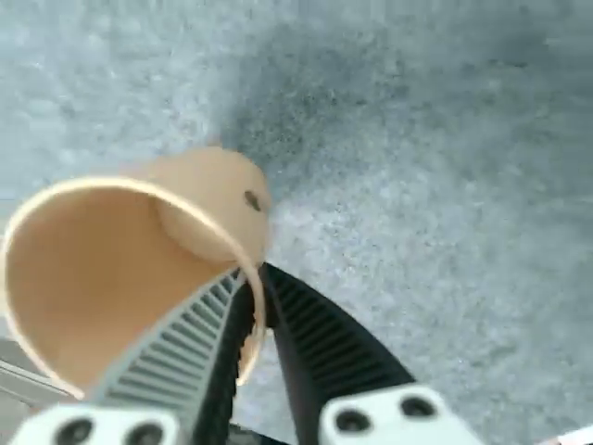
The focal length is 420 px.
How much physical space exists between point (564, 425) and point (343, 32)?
0.24 metres

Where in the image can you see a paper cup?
(103, 278)

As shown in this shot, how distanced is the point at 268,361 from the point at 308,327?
6.41 inches

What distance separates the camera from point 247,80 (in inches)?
8.31

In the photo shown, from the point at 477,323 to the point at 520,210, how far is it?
0.210ft

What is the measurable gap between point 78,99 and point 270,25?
0.11 metres

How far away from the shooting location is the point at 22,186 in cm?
24.7

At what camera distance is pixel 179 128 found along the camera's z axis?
0.734 feet

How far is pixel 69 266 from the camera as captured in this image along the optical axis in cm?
15.2

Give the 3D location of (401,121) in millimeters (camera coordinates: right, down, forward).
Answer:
(52, -50, 205)

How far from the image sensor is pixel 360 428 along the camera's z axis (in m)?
0.07

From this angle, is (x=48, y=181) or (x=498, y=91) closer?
(x=498, y=91)

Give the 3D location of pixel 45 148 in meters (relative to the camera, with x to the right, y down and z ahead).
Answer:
(-0.141, -0.043, 0.239)

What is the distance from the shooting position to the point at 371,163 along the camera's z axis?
213mm

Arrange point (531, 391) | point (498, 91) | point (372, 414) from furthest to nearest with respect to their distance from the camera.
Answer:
point (531, 391)
point (498, 91)
point (372, 414)

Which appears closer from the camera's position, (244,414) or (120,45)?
(120,45)

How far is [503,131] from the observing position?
0.654 feet

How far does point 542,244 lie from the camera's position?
210mm
